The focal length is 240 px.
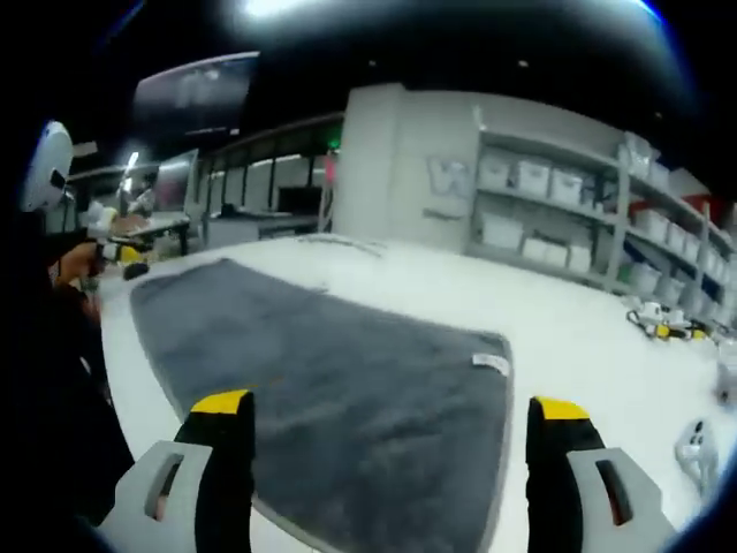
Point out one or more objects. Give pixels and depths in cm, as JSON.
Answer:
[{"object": "small label", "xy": [491, 363], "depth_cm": 27.4}]

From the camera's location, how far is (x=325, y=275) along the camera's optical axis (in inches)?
22.38

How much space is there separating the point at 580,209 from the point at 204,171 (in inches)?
292.63

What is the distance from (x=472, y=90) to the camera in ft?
6.747

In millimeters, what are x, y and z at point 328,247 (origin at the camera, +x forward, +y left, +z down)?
(937, 214, -157)

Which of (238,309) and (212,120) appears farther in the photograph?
(212,120)

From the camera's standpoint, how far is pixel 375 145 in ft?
8.387

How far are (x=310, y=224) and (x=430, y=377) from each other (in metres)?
2.901

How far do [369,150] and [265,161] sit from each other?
9.261 ft

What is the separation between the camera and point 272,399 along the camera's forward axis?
7.55 inches

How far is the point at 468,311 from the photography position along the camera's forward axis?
452 mm

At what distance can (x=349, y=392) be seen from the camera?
218 mm

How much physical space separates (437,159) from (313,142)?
92.78 inches

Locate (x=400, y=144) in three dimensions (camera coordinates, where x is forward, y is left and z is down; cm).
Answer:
(261.4, -20.4, -173.3)

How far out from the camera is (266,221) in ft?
7.410

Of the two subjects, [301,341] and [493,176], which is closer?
[301,341]

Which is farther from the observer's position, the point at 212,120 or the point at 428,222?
the point at 428,222

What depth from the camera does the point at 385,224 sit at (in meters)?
2.797
